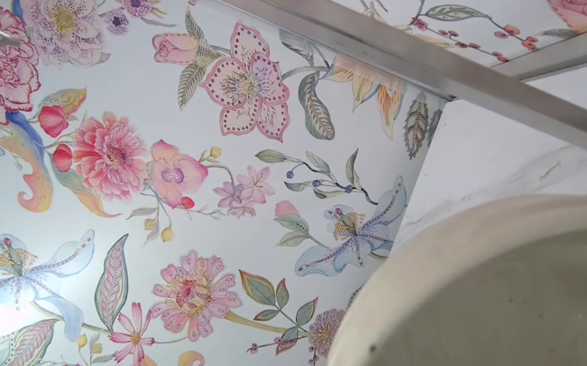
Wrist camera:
- I'd like the distance from the camera to the spot at pixel (311, 295). (in mm) A rough figure will do.
- 626 millimetres
- Quick check: how far is the spot at pixel (318, 278) from the spot at pixel (214, 301) (mm)? A rough figure will do.
- 188 millimetres
- I'd like to know the distance between the spot at pixel (311, 295) and the spot at pixel (77, 152). (in mm) A rough figure will do.
- 448 millimetres
- Estimate how far from the lens the spot at pixel (77, 152) is. (in mm) A rough figure will do.
- 598 millimetres
- Measure the straight-line distance from the spot at pixel (112, 336) to the spot at pixel (160, 246). (in mm) A rough figure will do.
- 177 millimetres
- the spot at pixel (318, 278) further than 1400 millimetres from cam
- No
- How far away from the viewer does the spot at pixel (112, 336) sit (mm)? A rough figure will do.
- 634 millimetres
- how far away is the spot at pixel (160, 246) from the camera in this shot
(in mm) A rough figure will do.
- 616 millimetres
